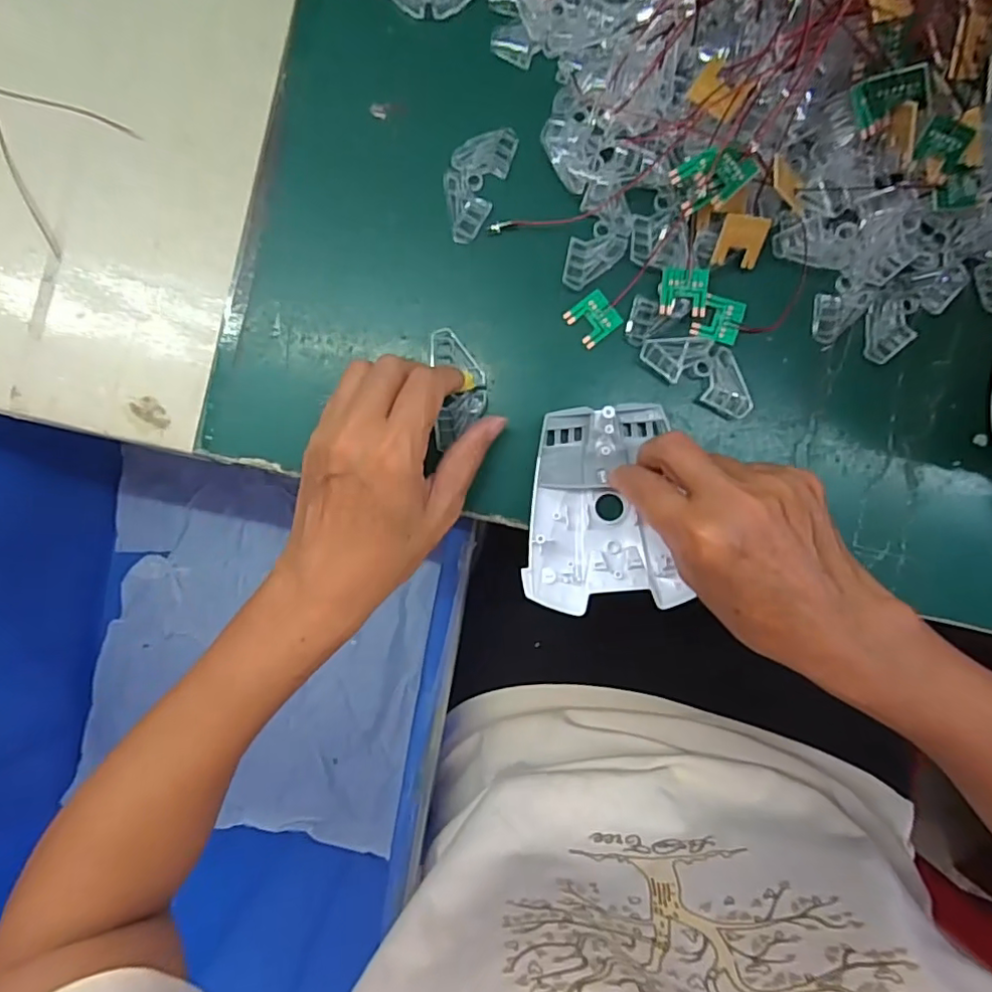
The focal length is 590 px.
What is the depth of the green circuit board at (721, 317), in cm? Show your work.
Opposite edges: (691, 323), (737, 337)
Physical span ≈ 2.7 cm
Apparent span = √((737 − 691)² + (337 − 323)²) = 48 px
Depth = focal length × physical span ÷ apparent span = 590 × 2.7 ÷ 48 = 33.2 cm
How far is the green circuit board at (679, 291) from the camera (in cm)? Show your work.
Opposite edges: (657, 292), (708, 292)
Physical span ≈ 2.8 cm
Apparent span = 708 − 657 = 51 px
Depth = focal length × physical span ÷ apparent span = 590 × 2.8 ÷ 51 = 32.4 cm
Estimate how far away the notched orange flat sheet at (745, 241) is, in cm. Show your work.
Opposite edges: (759, 216), (741, 268)
Physical span ≈ 3.0 cm
Apparent span = √((759 − 741)² + (268 − 216)²) = 55 px
Depth = focal length × physical span ÷ apparent span = 590 × 3.0 ÷ 55 = 32.2 cm
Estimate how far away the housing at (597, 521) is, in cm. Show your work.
Opposite edges: (582, 407), (582, 616)
Physical span ≈ 11.5 cm
Apparent span = 616 − 407 = 209 px
Depth = focal length × physical span ÷ apparent span = 590 × 11.5 ÷ 209 = 32.5 cm
